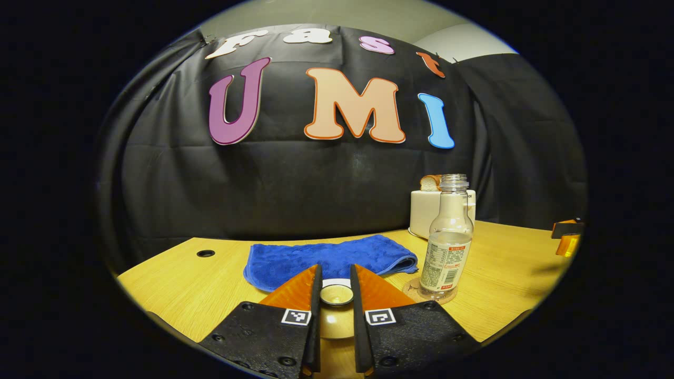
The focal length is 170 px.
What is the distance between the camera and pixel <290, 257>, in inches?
11.5 in.
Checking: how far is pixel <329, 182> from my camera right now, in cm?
49.0 cm.
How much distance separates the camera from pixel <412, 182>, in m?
0.540 m.
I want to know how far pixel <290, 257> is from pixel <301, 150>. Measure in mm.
328 mm.
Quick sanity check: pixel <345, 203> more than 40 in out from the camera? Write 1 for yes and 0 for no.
0
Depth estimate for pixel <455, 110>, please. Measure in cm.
57.9 cm.
